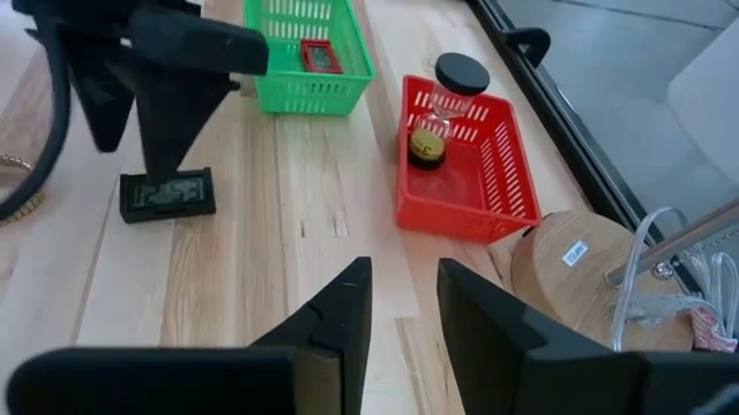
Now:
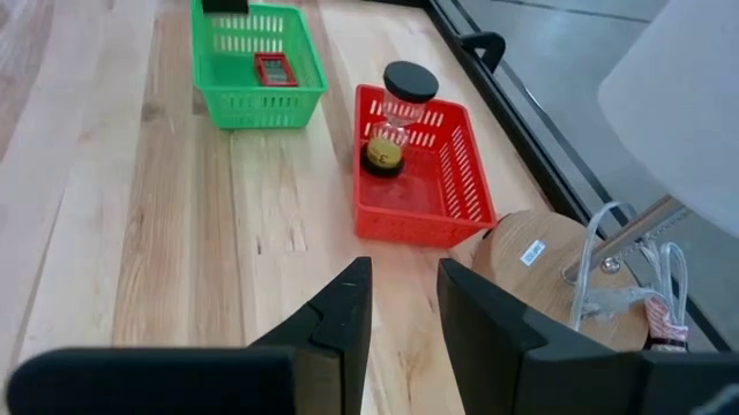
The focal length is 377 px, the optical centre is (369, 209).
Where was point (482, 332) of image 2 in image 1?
on the gripper
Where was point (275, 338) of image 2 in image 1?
on the gripper
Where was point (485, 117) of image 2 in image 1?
[526, 113]
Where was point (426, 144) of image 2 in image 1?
[468, 138]
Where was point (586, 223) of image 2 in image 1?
[629, 226]
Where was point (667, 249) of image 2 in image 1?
[719, 259]
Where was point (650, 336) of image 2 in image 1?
[695, 345]
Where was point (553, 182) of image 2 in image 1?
[596, 184]
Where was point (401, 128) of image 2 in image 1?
[446, 121]
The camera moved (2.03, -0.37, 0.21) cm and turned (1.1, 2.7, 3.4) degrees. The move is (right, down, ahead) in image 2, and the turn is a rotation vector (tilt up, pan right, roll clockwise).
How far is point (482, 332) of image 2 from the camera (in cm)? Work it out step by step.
In image 1: it moves with the camera, so can't triangulate
Depth by eye ≈ 7.3 cm
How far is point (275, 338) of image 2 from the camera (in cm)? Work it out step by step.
In image 1: it moves with the camera, so can't triangulate
Depth by eye ≈ 6.1 cm
